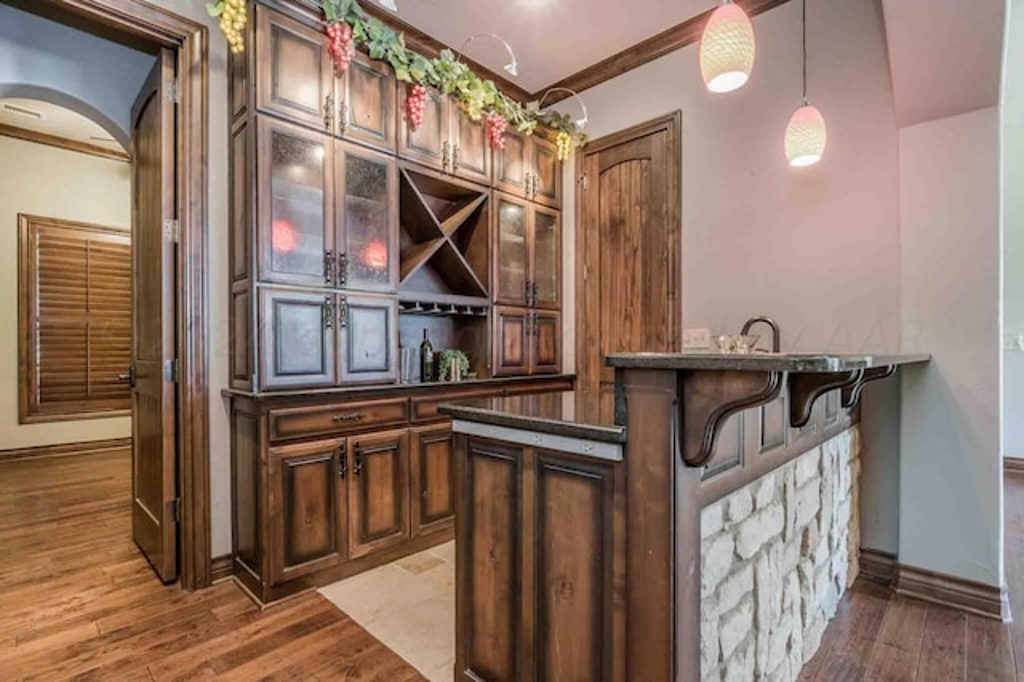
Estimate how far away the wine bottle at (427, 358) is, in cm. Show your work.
Opposite edges: (426, 328), (427, 382)
True span: about 36.1 cm
Apparent span = sqrt((427 - 426)^2 + (382 - 328)^2) = 54 px
Focal length: about 480 px
Distance from the camera = focal length * true span / apparent span = 480 * 36.1 / 54 = 320.9 cm
